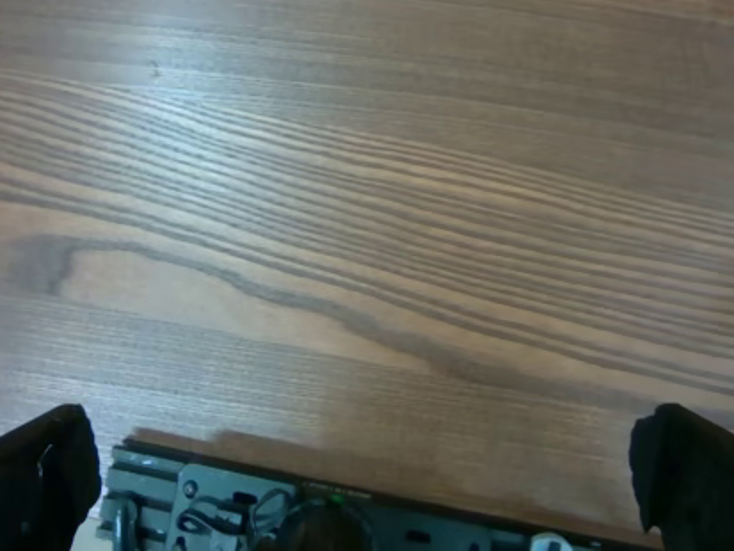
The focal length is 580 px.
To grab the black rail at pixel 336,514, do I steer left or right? Left for the black rail at pixel 336,514.
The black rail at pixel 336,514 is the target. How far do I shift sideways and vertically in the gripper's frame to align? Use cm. Move the gripper 2.3cm to the left and 23.5cm down.
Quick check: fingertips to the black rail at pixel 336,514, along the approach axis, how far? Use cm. 16.7cm.
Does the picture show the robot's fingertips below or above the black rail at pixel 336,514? In the picture, the robot's fingertips are above the black rail at pixel 336,514.
